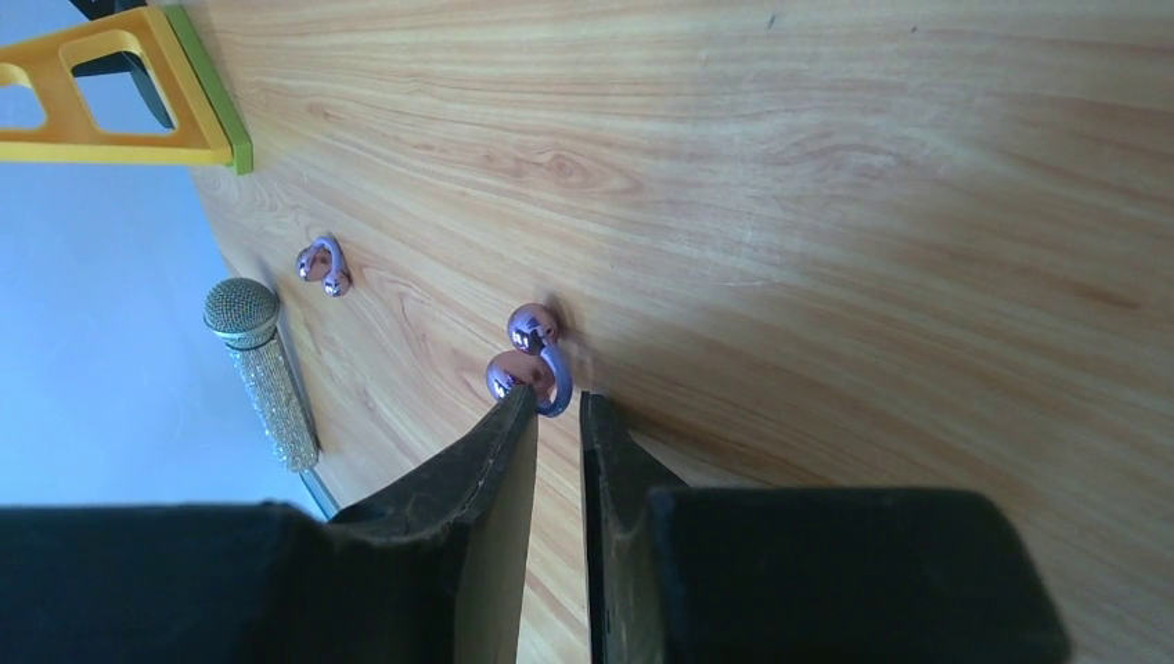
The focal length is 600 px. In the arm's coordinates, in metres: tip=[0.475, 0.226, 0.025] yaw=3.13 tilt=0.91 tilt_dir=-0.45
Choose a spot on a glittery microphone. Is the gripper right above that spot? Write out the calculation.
Glittery microphone: at (242, 303)
Where the gripper would land: (561, 398)
Offset right in the image ~ -0.360 m
Offset up in the image ~ -0.110 m, ignoring height (the point only appears above the landing spot because of the viewpoint)
Image right, in the arm's axes = (cos(yaw), sin(yaw)) = (cos(3.13), sin(3.13)) = (-1.000, 0.012)
Image up, in the arm's axes = (-sin(yaw), cos(yaw)) = (-0.012, -1.000)
Move = offset right * image right + offset up * image up = -0.360 * (-1.000, 0.012) + (-0.110) * (-0.012, -1.000) = (0.361, 0.106) m
Goal = tip + move = (0.475, 0.226) + (0.361, 0.106) = (0.836, 0.332) m
Length of the move = sqrt(0.361**2 + 0.106**2) = 0.376 m
Lined up (within 0.02 m)? 0.376 >= 0.02, so no
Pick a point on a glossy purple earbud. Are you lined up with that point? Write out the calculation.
Glossy purple earbud: at (320, 259)
Where the gripper would land: (561, 398)
Offset right in the image ~ -0.184 m
Offset up in the image ~ -0.021 m, ignoring height (the point only appears above the landing spot because of the viewpoint)
Image right, in the arm's axes = (cos(yaw), sin(yaw)) = (cos(3.13), sin(3.13)) = (-1.000, 0.012)
Image up, in the arm's axes = (-sin(yaw), cos(yaw)) = (-0.012, -1.000)
Move = offset right * image right + offset up * image up = -0.184 * (-1.000, 0.012) + (-0.021) * (-0.012, -1.000) = (0.184, 0.019) m
Goal = tip + move = (0.475, 0.226) + (0.184, 0.019) = (0.659, 0.245) m
Length of the move = sqrt(0.184**2 + 0.019**2) = 0.185 m
Lined up (within 0.02 m)? 0.185 >= 0.02, so no
